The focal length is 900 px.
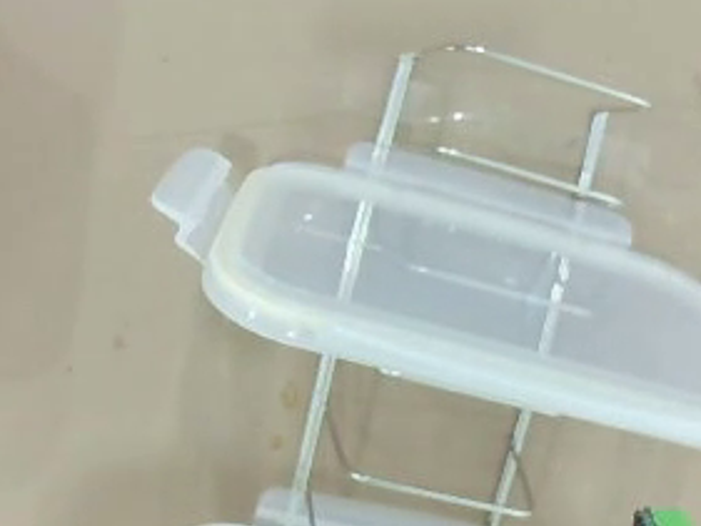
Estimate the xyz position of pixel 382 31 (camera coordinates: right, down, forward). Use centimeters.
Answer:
(1.3, -9.8, 37.3)

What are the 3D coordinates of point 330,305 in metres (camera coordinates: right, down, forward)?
(-0.005, 0.011, 0.236)

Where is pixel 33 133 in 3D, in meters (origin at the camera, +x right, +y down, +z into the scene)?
(-0.137, -0.058, 0.375)

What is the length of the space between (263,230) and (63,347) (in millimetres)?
160

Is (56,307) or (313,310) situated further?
(56,307)

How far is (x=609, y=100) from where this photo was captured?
37.8 cm

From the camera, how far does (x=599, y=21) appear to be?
37.4 cm

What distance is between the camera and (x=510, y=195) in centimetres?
37.8

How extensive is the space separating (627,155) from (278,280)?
20.2 centimetres

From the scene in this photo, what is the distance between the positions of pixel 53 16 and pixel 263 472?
0.727 ft

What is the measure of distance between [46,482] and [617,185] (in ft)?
0.955

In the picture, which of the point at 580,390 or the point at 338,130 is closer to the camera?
the point at 580,390

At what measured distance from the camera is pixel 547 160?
1.250ft

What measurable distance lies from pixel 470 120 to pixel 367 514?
0.181m

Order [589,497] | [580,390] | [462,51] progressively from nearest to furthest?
[580,390] → [462,51] → [589,497]

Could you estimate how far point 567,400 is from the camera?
232 mm

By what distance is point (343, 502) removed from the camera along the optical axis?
15.73 inches

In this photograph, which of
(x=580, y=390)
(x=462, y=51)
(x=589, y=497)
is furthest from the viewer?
(x=589, y=497)

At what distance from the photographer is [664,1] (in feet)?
1.224

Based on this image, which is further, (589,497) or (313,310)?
(589,497)

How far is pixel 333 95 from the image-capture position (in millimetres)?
376

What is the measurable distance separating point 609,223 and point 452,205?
0.074 metres

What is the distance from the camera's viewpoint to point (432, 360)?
0.231 meters
